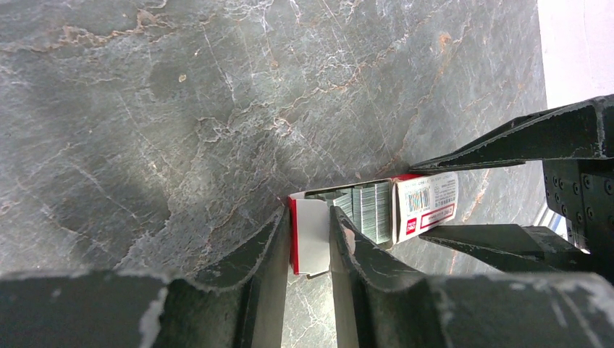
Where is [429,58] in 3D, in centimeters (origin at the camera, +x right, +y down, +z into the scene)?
(8.7, -8.7, 23.3)

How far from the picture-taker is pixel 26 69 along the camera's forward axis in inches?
3.62

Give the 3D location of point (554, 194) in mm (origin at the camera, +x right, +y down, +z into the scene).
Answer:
(146, 12, 186)

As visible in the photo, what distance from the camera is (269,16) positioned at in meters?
0.14

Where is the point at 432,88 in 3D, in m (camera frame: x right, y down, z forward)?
(0.092, -0.066, 0.237)

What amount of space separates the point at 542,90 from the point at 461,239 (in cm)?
35.5

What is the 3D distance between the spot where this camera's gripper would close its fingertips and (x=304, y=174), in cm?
2.2

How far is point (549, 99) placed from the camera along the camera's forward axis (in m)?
0.44

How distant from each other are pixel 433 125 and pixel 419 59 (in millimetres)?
50

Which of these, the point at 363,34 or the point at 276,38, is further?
the point at 363,34

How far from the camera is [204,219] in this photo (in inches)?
5.05

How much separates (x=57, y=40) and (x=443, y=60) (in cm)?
24.2

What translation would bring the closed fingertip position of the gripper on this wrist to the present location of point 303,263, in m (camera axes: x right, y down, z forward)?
(-0.002, 0.021, -0.008)

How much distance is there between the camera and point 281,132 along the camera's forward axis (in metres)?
0.15

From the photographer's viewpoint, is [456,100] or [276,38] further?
[456,100]

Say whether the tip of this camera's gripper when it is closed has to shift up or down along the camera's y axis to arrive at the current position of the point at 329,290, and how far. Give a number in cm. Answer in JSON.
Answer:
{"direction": "down", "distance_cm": 4.6}

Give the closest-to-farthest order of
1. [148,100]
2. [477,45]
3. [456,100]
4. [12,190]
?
[12,190], [148,100], [456,100], [477,45]

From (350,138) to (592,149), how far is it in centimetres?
10.6

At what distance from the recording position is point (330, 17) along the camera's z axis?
0.551ft

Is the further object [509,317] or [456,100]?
[456,100]

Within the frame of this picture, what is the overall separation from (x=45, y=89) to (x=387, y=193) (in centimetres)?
15.5

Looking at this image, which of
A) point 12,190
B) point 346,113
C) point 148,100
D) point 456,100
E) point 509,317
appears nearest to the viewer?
point 509,317

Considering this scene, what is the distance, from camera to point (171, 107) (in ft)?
0.39

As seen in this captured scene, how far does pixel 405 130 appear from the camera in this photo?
216 millimetres

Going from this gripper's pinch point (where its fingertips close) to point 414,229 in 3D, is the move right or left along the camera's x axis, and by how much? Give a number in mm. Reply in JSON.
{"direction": "right", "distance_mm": 66}

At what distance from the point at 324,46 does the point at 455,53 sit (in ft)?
0.49

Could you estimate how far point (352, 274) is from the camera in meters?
0.07
